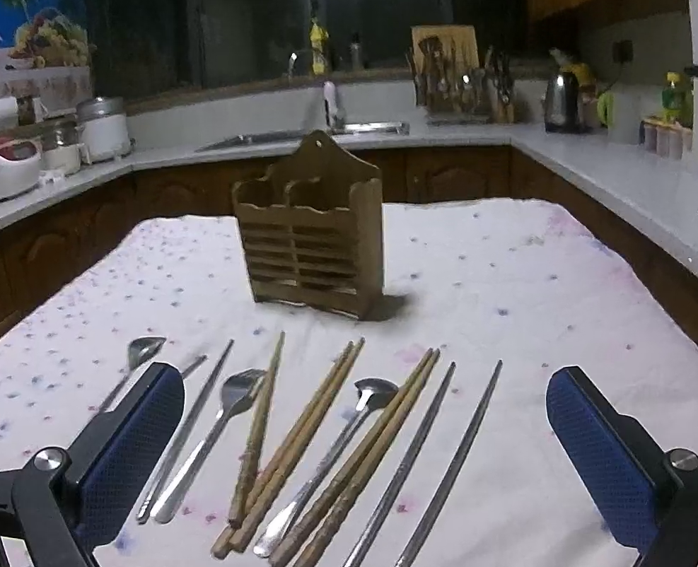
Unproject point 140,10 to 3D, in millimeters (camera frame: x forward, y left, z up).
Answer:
(1729, 1104, 1378)

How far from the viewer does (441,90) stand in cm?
153.6

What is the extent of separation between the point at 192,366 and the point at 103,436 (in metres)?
0.32

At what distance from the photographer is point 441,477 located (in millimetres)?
246

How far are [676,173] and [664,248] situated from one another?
420 mm

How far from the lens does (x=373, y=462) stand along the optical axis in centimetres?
26.5

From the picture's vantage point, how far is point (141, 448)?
0.08 metres

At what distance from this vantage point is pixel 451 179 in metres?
1.33

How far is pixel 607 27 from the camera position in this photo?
130.1 centimetres

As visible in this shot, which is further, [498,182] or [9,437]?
[498,182]

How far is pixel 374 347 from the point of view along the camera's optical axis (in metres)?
0.38

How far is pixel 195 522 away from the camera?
0.22m

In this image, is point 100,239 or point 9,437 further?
point 100,239

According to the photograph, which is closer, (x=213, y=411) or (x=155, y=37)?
(x=213, y=411)

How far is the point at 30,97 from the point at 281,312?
1.84m

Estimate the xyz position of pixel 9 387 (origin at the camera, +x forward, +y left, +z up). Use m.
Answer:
(0.334, 0.346, -0.116)

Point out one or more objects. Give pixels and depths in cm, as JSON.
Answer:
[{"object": "bench", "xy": [532, 294], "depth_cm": 43.2}, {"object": "spoon", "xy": [290, 510], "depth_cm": 23.3}, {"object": "wooden utensil holder", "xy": [308, 232], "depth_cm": 41.7}]

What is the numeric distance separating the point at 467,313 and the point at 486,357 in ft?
0.24
